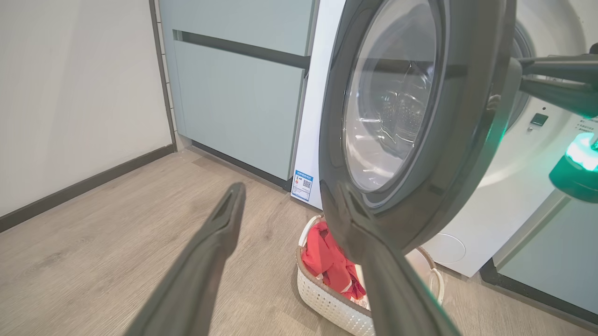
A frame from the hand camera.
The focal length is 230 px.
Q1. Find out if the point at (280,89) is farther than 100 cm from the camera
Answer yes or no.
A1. no

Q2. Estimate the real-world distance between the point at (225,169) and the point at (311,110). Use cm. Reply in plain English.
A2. ~53 cm

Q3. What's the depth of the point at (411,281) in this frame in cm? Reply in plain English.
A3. It's about 6 cm away.

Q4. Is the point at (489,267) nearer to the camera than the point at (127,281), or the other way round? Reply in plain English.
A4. That's the point at (127,281).

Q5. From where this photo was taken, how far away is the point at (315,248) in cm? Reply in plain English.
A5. Around 52 cm.

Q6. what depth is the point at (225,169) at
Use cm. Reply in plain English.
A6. The depth is 101 cm.

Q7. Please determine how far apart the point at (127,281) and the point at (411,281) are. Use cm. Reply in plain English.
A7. About 72 cm apart.

